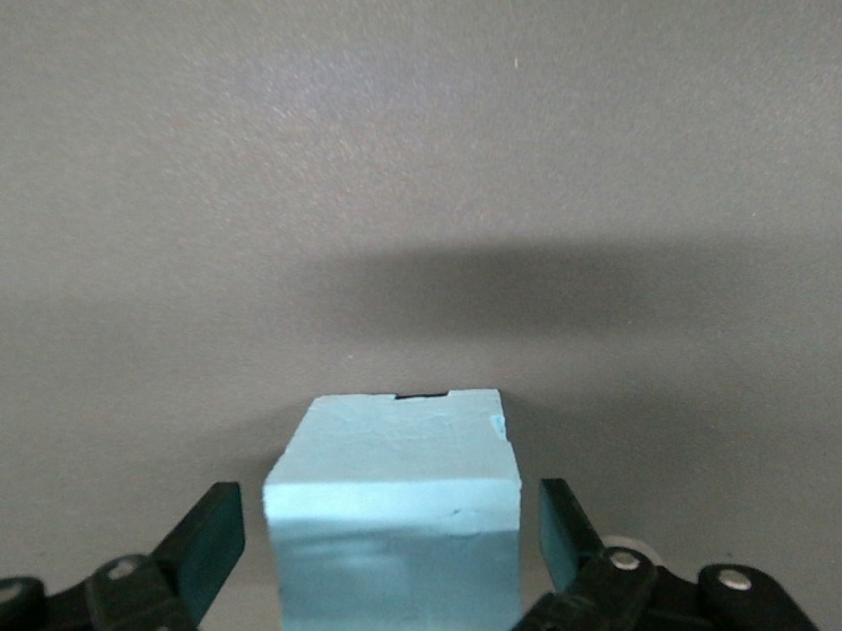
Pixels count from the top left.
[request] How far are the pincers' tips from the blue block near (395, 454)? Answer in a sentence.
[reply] The Euclidean distance from the gripper fingertips to the blue block near (395, 454) is 5.0 cm.
